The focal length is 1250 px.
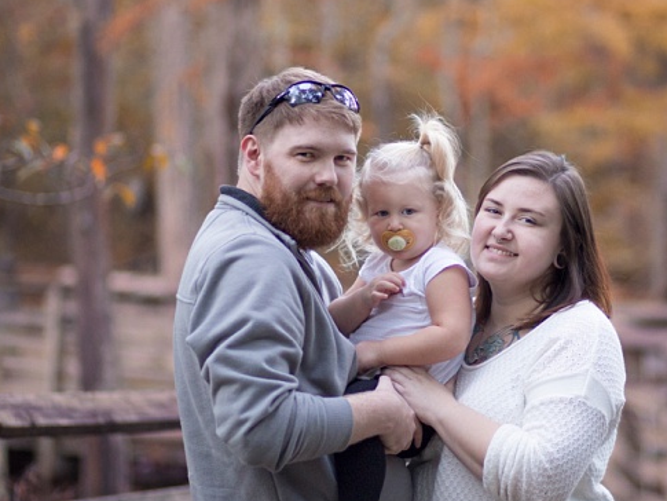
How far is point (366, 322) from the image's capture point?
2738mm

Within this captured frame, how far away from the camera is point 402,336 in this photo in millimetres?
2561

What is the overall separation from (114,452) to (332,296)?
647 centimetres

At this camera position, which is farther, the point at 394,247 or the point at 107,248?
the point at 107,248

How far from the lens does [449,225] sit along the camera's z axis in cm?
289

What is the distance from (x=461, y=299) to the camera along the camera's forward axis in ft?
8.51

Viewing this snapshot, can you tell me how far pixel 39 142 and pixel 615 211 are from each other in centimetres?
2275

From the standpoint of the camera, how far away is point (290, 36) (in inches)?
961

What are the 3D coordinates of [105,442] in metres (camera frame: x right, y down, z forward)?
(-1.56, 1.32, 8.78)

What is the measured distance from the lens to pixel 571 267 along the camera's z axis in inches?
102

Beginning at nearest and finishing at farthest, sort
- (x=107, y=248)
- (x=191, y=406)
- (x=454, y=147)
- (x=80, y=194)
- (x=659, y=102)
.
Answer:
(x=191, y=406), (x=454, y=147), (x=80, y=194), (x=107, y=248), (x=659, y=102)

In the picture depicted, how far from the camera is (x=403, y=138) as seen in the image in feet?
9.88

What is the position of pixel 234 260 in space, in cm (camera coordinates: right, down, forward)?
(-17, 2, 222)

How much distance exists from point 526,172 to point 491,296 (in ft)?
0.97

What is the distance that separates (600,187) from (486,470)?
22.4 meters

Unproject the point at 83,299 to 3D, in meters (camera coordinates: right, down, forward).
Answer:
(-1.86, 0.36, 9.56)

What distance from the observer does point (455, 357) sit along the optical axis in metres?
2.63

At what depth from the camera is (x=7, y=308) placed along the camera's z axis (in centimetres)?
1382

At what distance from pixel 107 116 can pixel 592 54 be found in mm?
6540

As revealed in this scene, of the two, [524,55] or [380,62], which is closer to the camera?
[524,55]

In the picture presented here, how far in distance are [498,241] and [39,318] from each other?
1059 cm

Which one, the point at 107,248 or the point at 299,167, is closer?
the point at 299,167

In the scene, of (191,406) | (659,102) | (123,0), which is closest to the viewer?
(191,406)
